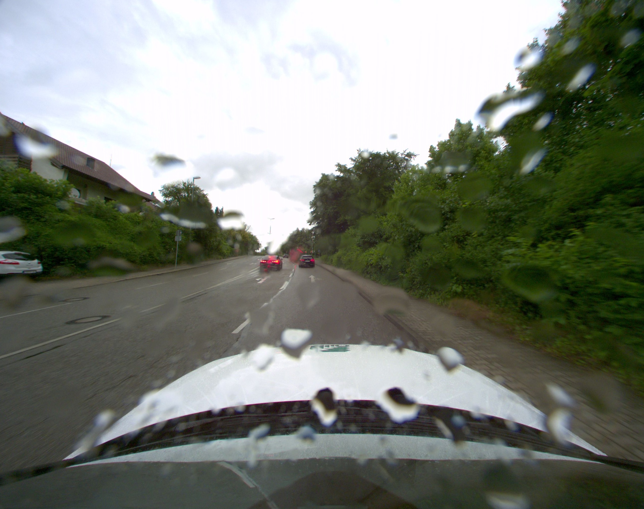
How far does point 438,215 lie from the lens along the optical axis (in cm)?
870

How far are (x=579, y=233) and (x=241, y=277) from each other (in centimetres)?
1537

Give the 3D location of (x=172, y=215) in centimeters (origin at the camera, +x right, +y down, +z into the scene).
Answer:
(-1869, -450, 2931)

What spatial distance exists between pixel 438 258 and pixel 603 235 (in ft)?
11.7

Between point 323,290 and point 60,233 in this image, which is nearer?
point 323,290

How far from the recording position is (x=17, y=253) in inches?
458

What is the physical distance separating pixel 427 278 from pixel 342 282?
568 centimetres

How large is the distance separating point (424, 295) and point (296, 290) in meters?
4.95

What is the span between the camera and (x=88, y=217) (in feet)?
58.0

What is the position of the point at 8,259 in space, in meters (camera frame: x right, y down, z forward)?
(-14.89, 0.28, 11.27)

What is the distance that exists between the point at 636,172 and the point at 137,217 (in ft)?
93.2

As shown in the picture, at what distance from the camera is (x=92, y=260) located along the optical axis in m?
14.4

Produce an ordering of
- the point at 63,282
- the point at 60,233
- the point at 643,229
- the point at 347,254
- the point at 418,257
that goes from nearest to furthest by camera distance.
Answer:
1. the point at 643,229
2. the point at 418,257
3. the point at 63,282
4. the point at 60,233
5. the point at 347,254

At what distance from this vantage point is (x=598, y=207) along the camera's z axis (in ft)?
12.3

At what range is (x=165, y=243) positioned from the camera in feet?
74.0

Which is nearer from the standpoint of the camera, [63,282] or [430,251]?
[430,251]

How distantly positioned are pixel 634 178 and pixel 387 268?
8046 mm

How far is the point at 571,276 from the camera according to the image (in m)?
3.23

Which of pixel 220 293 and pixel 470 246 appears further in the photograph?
pixel 220 293

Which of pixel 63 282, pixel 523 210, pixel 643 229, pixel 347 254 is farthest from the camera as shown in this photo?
pixel 347 254

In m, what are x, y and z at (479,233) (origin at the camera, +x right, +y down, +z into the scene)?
(4.05, -0.51, 6.38)

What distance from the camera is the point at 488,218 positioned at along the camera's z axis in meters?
6.25

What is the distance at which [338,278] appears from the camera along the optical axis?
15337 mm
